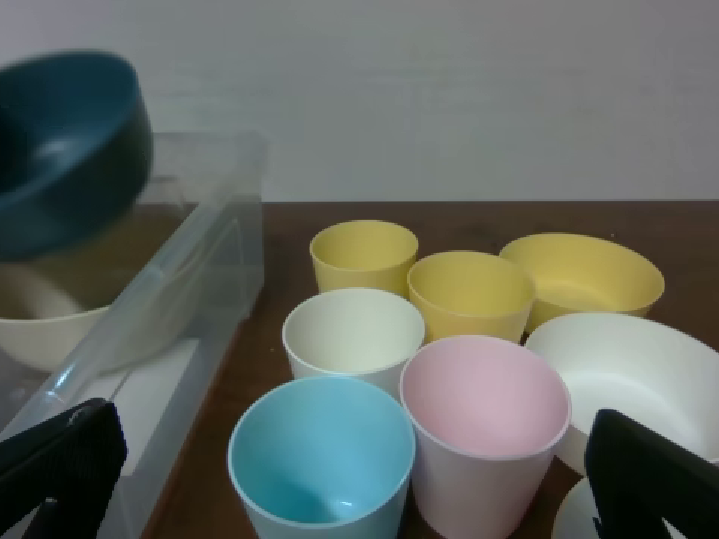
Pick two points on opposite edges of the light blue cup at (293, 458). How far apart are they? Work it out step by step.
Physical size ≈ 7.5 cm
Edge pixels: (228, 458), (414, 458)
Size in pixels = 414 - 228 = 186 px
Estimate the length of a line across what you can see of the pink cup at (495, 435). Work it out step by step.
Physical size ≈ 6.2 cm
Edge pixels: (418, 445), (566, 426)
Size in pixels = √((566 - 418)² + (445 - 426)²) = 149 px
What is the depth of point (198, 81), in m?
0.559
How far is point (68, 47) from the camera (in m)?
0.548
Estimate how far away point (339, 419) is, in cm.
23.9
